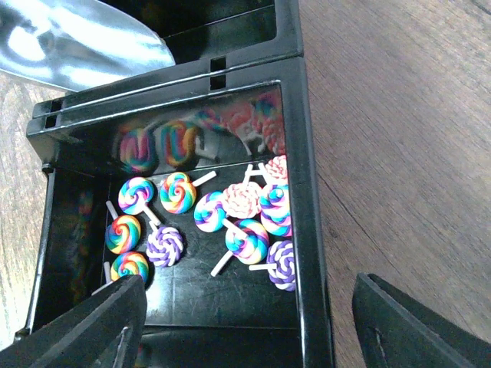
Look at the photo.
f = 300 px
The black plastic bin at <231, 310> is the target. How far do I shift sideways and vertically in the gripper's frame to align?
It's 0.4 inches to the left and 2.6 inches down in the gripper's frame.
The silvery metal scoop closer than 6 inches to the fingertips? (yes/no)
no
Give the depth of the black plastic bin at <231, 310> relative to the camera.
Maybe 6.7 inches.
